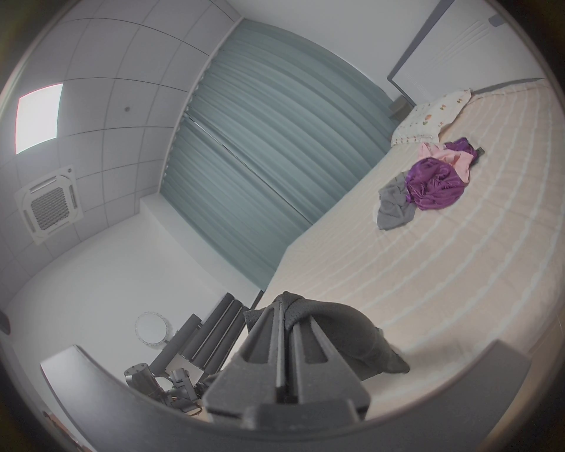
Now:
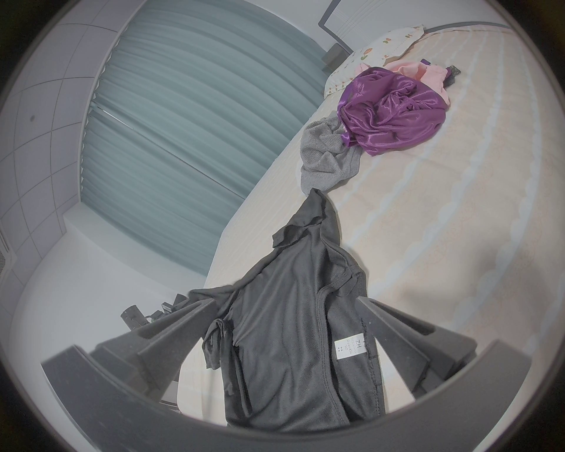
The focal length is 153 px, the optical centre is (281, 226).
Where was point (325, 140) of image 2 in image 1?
[396, 197]
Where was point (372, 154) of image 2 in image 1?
[421, 209]
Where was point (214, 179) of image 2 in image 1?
[287, 201]
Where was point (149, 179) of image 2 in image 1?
[230, 190]
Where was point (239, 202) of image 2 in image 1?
[304, 225]
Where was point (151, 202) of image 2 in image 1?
[227, 209]
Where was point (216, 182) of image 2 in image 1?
[289, 204]
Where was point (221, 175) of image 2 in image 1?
[294, 199]
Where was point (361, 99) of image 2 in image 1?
[419, 180]
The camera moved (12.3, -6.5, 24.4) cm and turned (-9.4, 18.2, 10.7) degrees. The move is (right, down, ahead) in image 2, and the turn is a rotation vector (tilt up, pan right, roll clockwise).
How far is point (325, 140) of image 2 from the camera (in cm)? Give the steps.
In image 1: (396, 197)
Lens distortion: too large to triangulate
Depth by eye ≈ 28.9 cm
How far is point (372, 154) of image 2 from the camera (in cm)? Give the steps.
In image 1: (421, 209)
Lens distortion: too large to triangulate
Depth by eye ≈ 23.7 cm
